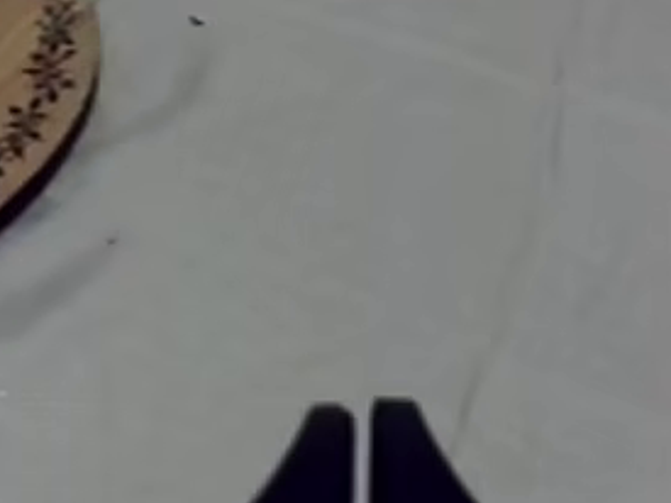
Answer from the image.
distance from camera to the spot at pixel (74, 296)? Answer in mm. Its depth is about 312mm.
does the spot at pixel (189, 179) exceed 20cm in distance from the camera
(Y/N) Y
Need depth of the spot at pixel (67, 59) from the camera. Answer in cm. Roughly 37.7cm.
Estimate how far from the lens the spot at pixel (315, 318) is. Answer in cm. The camera is 32.5cm from the spot at pixel (315, 318).
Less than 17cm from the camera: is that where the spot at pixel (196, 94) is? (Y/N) N
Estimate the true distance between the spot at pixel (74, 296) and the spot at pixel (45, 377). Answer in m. 0.034m or so.
